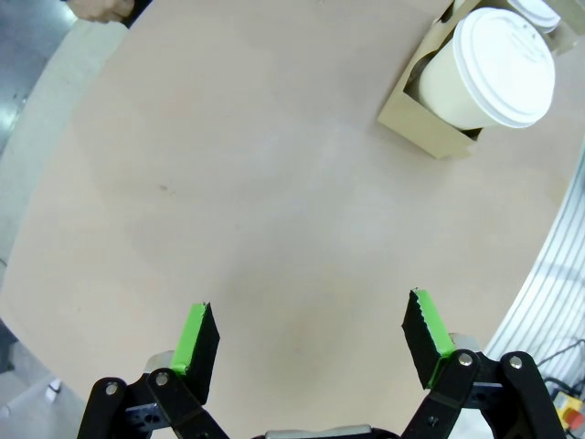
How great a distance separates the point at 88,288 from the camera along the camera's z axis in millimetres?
353

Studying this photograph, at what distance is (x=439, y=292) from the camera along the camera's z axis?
35.1 cm

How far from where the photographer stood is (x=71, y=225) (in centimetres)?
35.1

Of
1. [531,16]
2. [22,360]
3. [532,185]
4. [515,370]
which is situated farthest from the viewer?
[22,360]

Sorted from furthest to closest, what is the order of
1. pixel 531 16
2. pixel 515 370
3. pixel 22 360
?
pixel 22 360, pixel 531 16, pixel 515 370

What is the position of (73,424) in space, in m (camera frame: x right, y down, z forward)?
(-1.306, 1.196, 1.406)

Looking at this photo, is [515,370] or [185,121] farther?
[185,121]

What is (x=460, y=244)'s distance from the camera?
0.349 m

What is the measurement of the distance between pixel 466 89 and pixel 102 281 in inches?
16.26

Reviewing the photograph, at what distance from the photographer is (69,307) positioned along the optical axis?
35.4cm

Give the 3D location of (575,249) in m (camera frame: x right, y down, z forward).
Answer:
(0.570, 0.050, 0.493)

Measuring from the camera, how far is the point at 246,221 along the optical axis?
349 mm

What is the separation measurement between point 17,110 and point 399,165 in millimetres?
1758

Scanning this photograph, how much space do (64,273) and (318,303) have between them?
0.321 meters

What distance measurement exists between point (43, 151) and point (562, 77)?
69.73 inches

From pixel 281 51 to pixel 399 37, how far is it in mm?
145

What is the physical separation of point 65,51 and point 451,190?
168.2 centimetres

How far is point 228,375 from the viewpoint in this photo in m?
0.354

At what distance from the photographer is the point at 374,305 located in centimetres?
35.1

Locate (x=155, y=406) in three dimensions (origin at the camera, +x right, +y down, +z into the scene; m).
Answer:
(-0.042, 0.055, 0.085)

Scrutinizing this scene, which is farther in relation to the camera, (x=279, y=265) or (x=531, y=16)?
(x=279, y=265)

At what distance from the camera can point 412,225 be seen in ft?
1.143

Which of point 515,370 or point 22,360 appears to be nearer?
point 515,370
